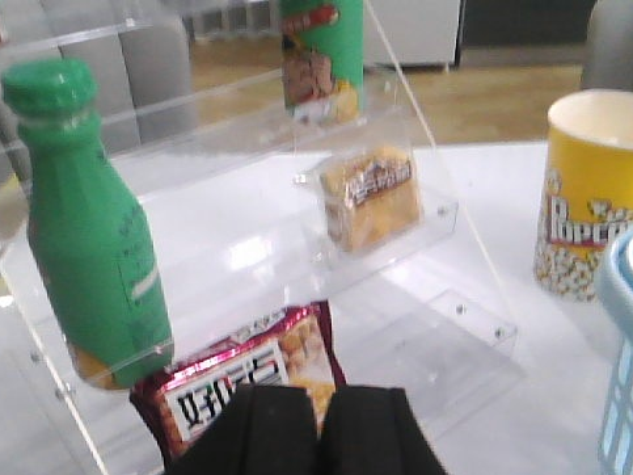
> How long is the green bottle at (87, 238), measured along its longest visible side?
7.5in
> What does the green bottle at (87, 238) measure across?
2.5in
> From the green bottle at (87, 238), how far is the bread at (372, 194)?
8.8in
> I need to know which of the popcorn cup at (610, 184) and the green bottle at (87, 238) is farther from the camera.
the popcorn cup
